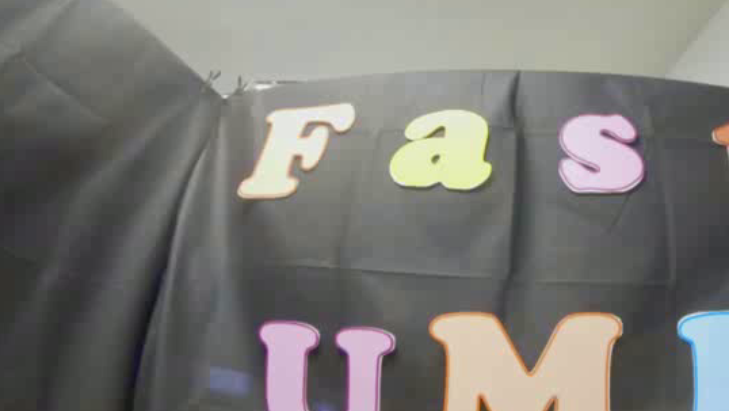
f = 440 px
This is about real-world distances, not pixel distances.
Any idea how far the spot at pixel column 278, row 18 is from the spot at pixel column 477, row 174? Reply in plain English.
roughly 213.9 centimetres
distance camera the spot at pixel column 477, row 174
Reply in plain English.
Approximately 92.1 centimetres.
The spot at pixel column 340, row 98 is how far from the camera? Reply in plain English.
The camera is 119.1 centimetres from the spot at pixel column 340, row 98.
